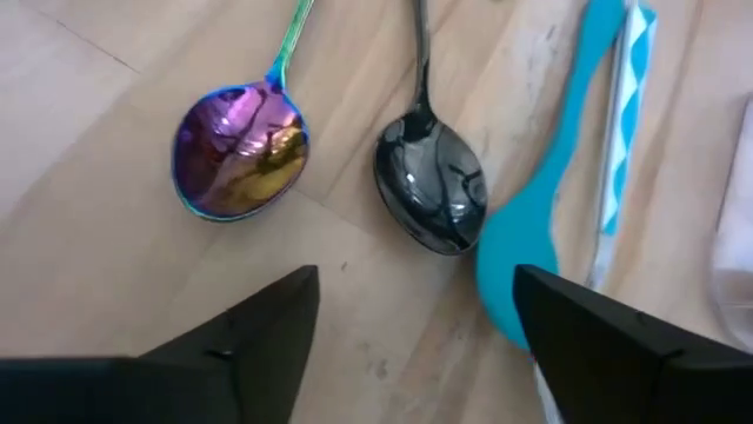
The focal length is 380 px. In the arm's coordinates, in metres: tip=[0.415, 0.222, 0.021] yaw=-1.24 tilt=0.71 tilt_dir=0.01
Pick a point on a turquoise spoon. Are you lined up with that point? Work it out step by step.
Turquoise spoon: at (532, 240)
Where the gripper would land if lowered vertically: (403, 281)
Gap right in the image: about 0.045 m
Gap up in the image: about 0.015 m
Image right, in the arm's axes = (cos(yaw), sin(yaw)) = (cos(-1.24), sin(-1.24)) = (0.325, -0.946)
Image up, in the arm's axes = (-sin(yaw), cos(yaw)) = (0.946, 0.325)
Move = gap right * image right + gap up * image up = 0.045 * (0.325, -0.946) + 0.015 * (0.946, 0.325) = (0.029, -0.038) m
Target = tip + move = (0.415, 0.222) + (0.029, -0.038) = (0.444, 0.184) m
Length of the move = sqrt(0.029^2 + (-0.038)^2) = 0.048 m
Lined up (within 0.02 m)? 0.048 >= 0.02, so no
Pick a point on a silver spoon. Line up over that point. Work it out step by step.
Silver spoon: at (430, 187)
Where the gripper would land if lowered vertically: (403, 281)
Gap right in the image: about 0.003 m
Gap up in the image: about 0.024 m
Image right, in the arm's axes = (cos(yaw), sin(yaw)) = (cos(-1.24), sin(-1.24)) = (0.325, -0.946)
Image up, in the arm's axes = (-sin(yaw), cos(yaw)) = (0.946, 0.325)
Move = gap right * image right + gap up * image up = 0.003 * (0.325, -0.946) + 0.024 * (0.946, 0.325) = (0.024, 0.005) m
Target = tip + move = (0.415, 0.222) + (0.024, 0.005) = (0.439, 0.227) m
Length of the move = sqrt(0.024^2 + 0.005^2) = 0.025 m
Lined up to begin with (within 0.02 m)? 0.025 >= 0.02, so no
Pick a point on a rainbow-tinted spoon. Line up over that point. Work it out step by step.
Rainbow-tinted spoon: at (240, 148)
Where the gripper would land if lowered vertically: (403, 281)
Gap right in the image: about -0.050 m
Gap up in the image: about 0.030 m
Image right, in the arm's axes = (cos(yaw), sin(yaw)) = (cos(-1.24), sin(-1.24)) = (0.325, -0.946)
Image up, in the arm's axes = (-sin(yaw), cos(yaw)) = (0.946, 0.325)
Move = gap right * image right + gap up * image up = -0.050 * (0.325, -0.946) + 0.030 * (0.946, 0.325) = (0.012, 0.057) m
Target = tip + move = (0.415, 0.222) + (0.012, 0.057) = (0.427, 0.279) m
Length of the move = sqrt(0.012^2 + 0.057^2) = 0.058 m
Lined up to begin with (within 0.02 m)? 0.058 >= 0.02, so no
